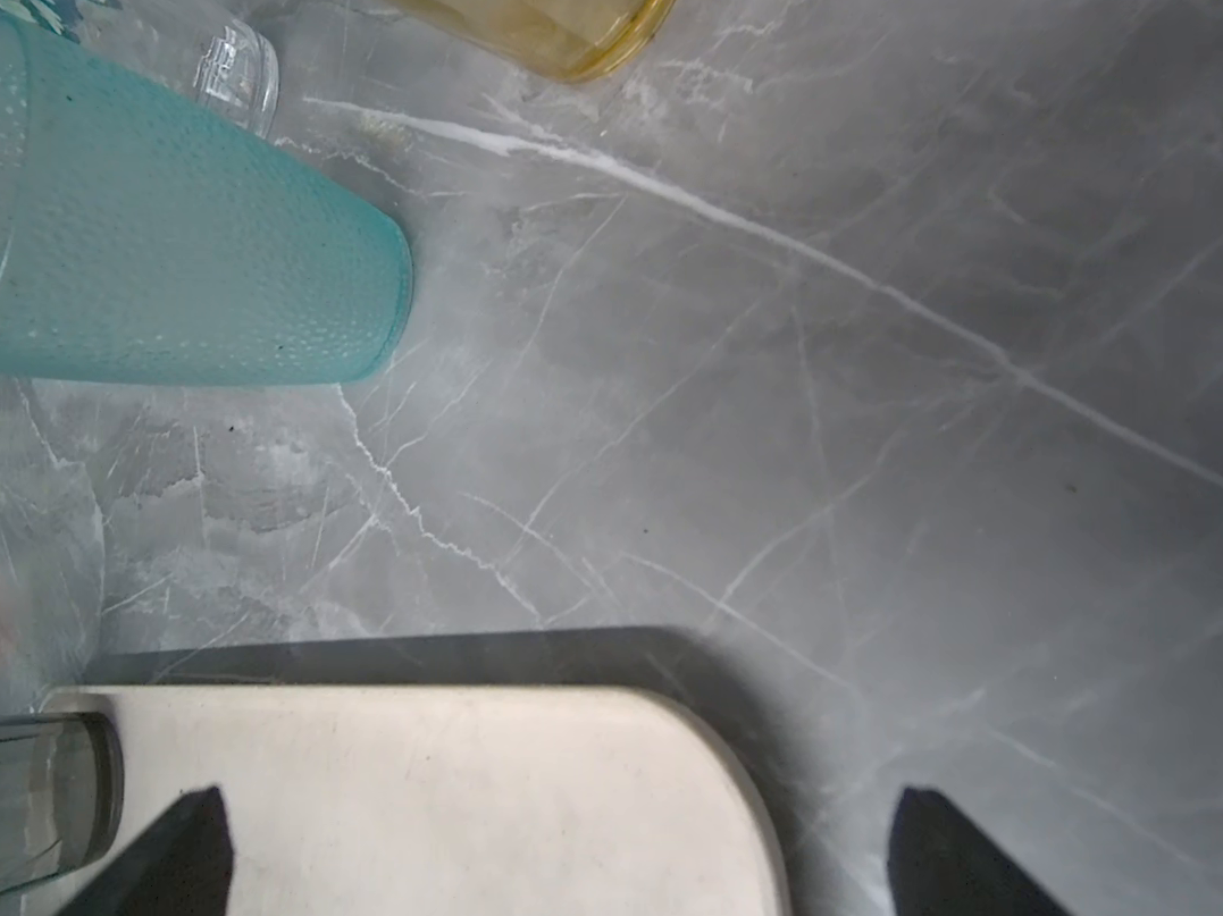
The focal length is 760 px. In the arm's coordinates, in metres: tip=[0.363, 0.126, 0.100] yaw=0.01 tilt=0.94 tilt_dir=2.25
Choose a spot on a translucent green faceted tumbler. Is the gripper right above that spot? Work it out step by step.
Translucent green faceted tumbler: pixel (135, 249)
Spot straight below the gripper: (808, 725)
Offset right in the image ≈ -0.112 m
Offset up in the image ≈ 0.098 m
Image right, in the arm's axes = (cos(yaw), sin(yaw)) = (cos(0.01), sin(0.01)) = (1.000, 0.010)
Image up, in the arm's axes = (-sin(yaw), cos(yaw)) = (-0.010, 1.000)
Move = offset right * image right + offset up * image up = -0.112 * (1.000, 0.010) + 0.098 * (-0.010, 1.000) = (-0.113, 0.097) m
Target = tip + move = (0.363, 0.126) + (-0.113, 0.097) = (0.250, 0.223) m
Length of the move = sqrt((-0.113)^2 + 0.097^2) = 0.149 m
Lined up (within 0.02 m)? 0.149 >= 0.02, so no
